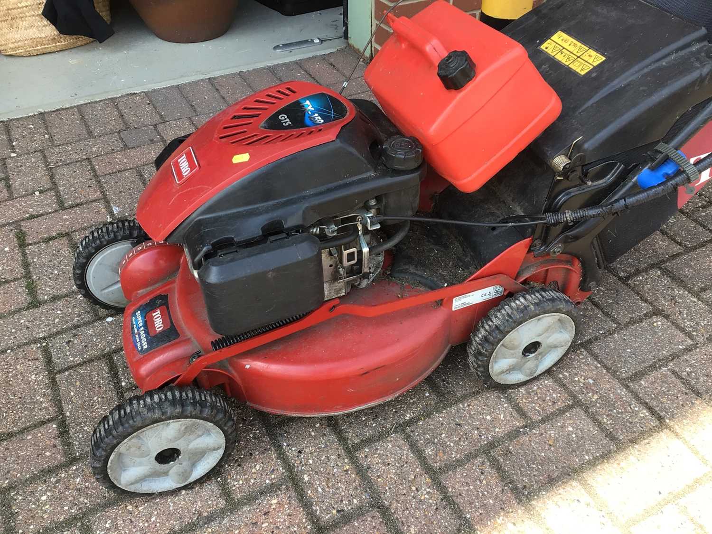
Wider than 0.6 ft? I mean the mower engine at 283,201. Yes or no?
Answer: Yes.
Report the depth value at the metal spring at 251,333. (Unit: feet) No need to be exact.
Answer: Approx. 4 ft.
Along its longest axis, how long is the black engine cover at 306,188? (Unit: feet) No need to be exact.
Answer: Approx. 1 ft.
As seen in the photo, which lies farther from the camera: the grey paving brick at 551,451 or the mower engine at 283,201?
Answer: The grey paving brick.
